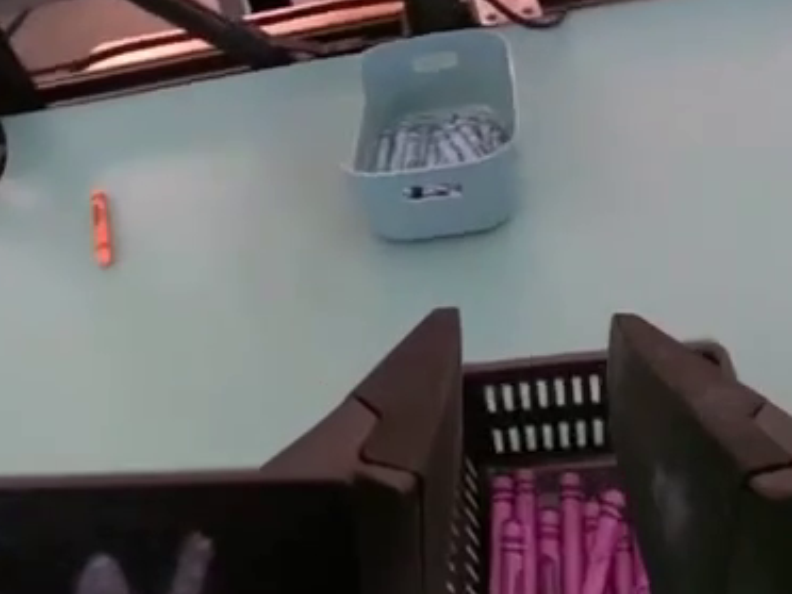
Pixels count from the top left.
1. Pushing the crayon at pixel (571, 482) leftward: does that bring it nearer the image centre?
yes
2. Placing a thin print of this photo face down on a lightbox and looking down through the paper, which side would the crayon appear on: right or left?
left
